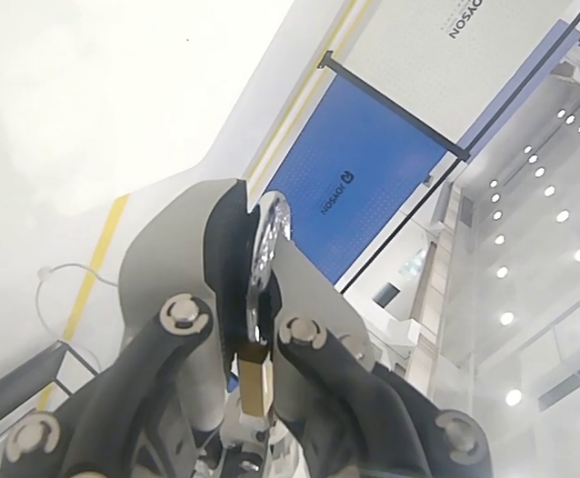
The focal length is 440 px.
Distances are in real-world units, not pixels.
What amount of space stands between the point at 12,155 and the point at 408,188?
3.069m

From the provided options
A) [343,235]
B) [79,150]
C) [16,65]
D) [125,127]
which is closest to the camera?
[16,65]

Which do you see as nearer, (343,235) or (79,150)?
(79,150)

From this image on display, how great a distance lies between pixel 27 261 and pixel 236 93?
1.485 meters

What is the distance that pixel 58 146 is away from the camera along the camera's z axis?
371 mm

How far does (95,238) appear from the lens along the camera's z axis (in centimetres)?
205.5

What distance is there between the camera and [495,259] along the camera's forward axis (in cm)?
752.2

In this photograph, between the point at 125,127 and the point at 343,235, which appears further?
the point at 343,235

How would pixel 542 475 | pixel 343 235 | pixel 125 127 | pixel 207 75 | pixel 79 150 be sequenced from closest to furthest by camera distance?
pixel 79 150 → pixel 125 127 → pixel 207 75 → pixel 343 235 → pixel 542 475

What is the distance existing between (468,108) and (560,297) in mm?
4450

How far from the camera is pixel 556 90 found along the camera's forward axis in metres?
7.860

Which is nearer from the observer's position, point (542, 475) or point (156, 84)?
point (156, 84)

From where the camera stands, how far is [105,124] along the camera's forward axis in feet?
1.342

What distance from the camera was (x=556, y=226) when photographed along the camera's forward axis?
690.0cm

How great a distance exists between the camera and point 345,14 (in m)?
2.932

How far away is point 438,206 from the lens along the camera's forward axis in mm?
8501

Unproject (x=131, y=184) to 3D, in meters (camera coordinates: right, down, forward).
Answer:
(-0.208, -0.071, 0.554)

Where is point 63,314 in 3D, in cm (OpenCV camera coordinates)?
(-124.5, 42.0, 229.9)

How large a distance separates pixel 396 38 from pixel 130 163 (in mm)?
2797

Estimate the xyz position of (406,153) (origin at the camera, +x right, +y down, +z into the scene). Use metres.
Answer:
(0.814, -0.601, 3.094)

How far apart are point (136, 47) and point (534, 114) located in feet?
30.171

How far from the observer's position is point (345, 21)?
294.3 centimetres

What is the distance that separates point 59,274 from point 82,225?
0.298 meters
